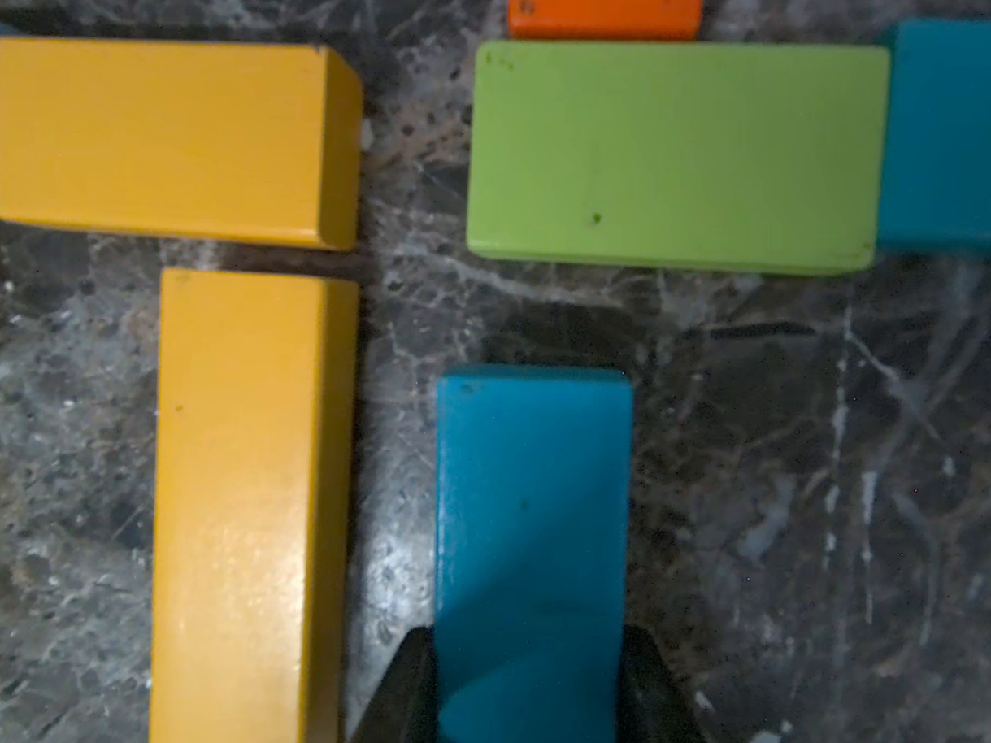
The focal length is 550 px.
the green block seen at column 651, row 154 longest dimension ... 6.0 cm.
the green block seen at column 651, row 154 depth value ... 8.2 cm.
